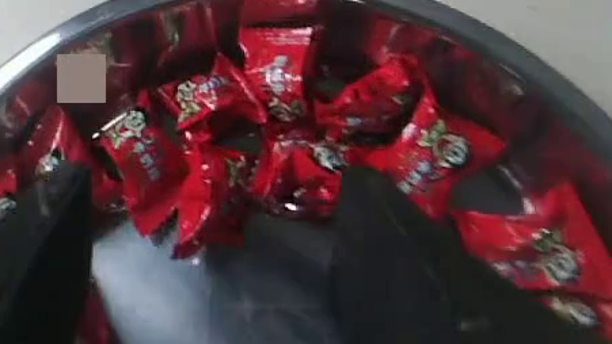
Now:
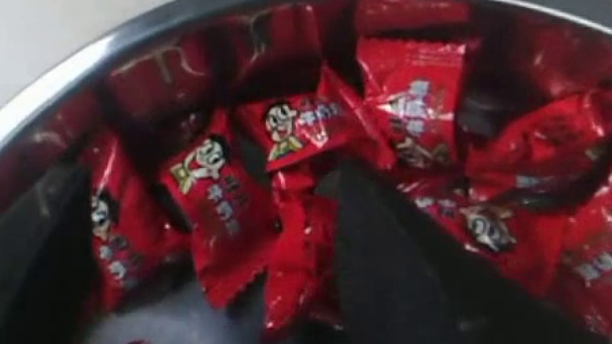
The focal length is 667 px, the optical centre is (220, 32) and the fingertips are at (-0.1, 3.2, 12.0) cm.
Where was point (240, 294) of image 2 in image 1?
[162, 225]
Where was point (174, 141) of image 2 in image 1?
[108, 114]
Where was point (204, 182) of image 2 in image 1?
[130, 140]
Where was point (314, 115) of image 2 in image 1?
[208, 85]
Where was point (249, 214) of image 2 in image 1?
[165, 163]
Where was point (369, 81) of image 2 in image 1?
[247, 59]
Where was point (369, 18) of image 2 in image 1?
[249, 13]
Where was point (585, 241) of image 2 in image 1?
[399, 164]
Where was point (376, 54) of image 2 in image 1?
[252, 39]
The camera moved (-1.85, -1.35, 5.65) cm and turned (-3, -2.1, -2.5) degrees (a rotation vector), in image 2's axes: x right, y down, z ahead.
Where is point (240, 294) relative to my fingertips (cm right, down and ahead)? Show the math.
Same point in image 1: (162, 225)
Lens distortion: small
With the camera's turn undone = (162, 225) rotated by (3, 2.1, 2.5) degrees = (180, 185)
Disparity in y = 185 - 294 = -109 px
Pixels from centre = 185 - 32 = 153 px
Depth = (focal length * move down - pixels from centre * move ahead) / disparity = (667 * (-1.35) - 153 * 5.65) / (-109) = (-900.45 - 864.45) / (-109) = -1764.9 / (-109) = 16.2 cm
Right of the camera = (x - centre x) * depth / focal length = (240 - 220) * 16.2 / 667 = 0.5 cm
Down from the camera = (y - centre y) * depth / focal length = (294 - 32) * 16.2 / 667 = 6.4 cm
From the fingertips = (right, down, depth) - fingertips = (0.5, 6.4, 16.2) - (-0.1, 3.2, 12.0) = (0.6, 3.2, 4.2) cm
Would closing now pinch that exact spot? no
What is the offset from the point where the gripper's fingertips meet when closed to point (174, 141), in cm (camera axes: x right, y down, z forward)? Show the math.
Same point in image 1: (108, 114)
Lens distortion: small
With the camera's turn undone = (108, 114) rotated by (3, 2.1, 2.5) degrees = (131, 74)
Disparity in y = 74 - 141 = -67 px
Pixels from centre = 74 - 32 = 42 px
Depth = (focal length * move down - pixels from centre * move ahead) / disparity = (667 * (-1.35) - 42 * 5.65) / (-67) = (-900.45 - 237.3) / (-67) = -1137.75 / (-67) = 17.0 cm
Right of the camera = (x - centre x) * depth / focal length = (174 - 220) * 17.0 / 667 = -1.2 cm
Down from the camera = (y - centre y) * depth / focal length = (141 - 32) * 17.0 / 667 = 2.8 cm
From the fingertips = (right, down, depth) - fingertips = (-1.2, 2.8, 17.0) - (-0.1, 3.2, 12.0) = (-1.1, -0.4, 5.0) cm
Would closing now pinch that exact spot? no
